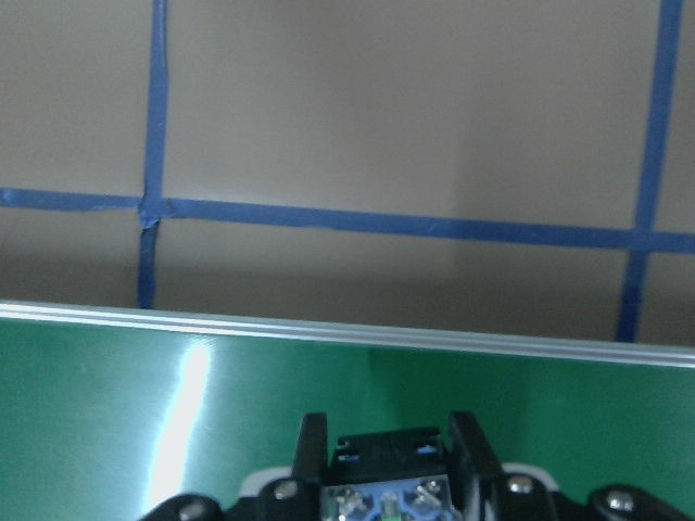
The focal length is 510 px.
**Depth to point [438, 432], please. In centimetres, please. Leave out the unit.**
15.8

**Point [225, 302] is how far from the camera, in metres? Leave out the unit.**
0.262

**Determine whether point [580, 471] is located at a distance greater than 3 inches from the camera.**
yes

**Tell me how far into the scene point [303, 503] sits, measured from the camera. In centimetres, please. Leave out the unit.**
10.7

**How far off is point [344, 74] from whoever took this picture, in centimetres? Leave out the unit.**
24.7

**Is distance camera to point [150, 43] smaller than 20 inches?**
yes

